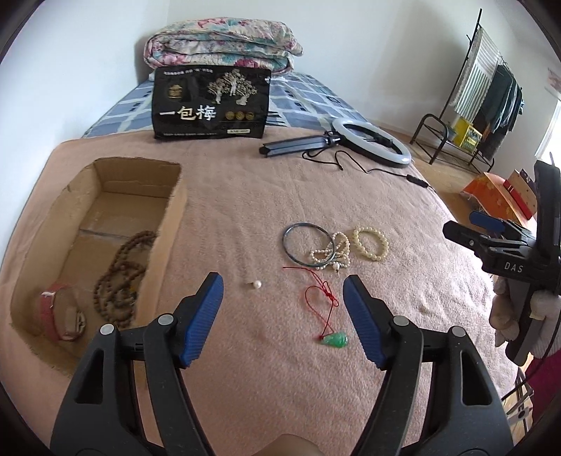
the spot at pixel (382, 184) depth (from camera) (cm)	42.5
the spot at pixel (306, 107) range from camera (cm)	71.0
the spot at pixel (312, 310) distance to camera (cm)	21.9
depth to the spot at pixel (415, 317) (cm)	22.9
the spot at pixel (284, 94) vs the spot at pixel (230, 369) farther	spot at pixel (284, 94)
